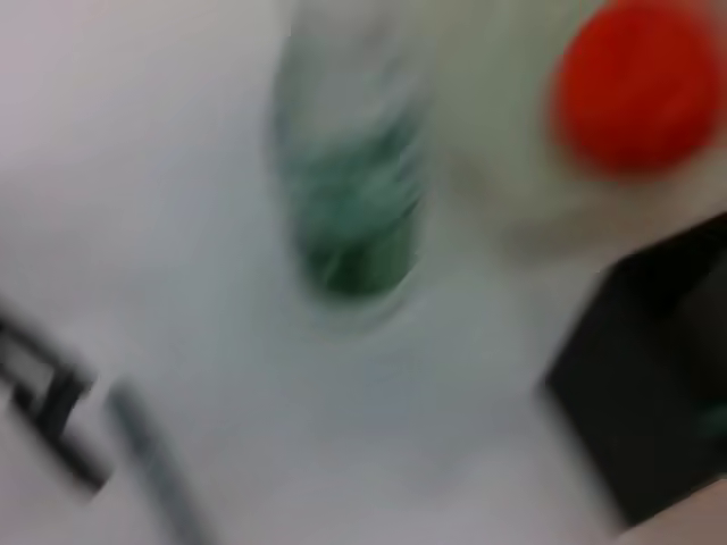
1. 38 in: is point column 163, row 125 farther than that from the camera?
nope
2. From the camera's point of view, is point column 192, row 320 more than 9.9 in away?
yep
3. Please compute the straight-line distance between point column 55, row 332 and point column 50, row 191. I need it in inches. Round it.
4 in
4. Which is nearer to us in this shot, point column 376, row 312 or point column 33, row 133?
point column 376, row 312
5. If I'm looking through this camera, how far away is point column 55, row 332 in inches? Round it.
14 in
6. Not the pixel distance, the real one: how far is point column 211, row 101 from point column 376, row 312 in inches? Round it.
7 in
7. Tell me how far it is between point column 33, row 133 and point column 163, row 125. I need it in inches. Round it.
3 in
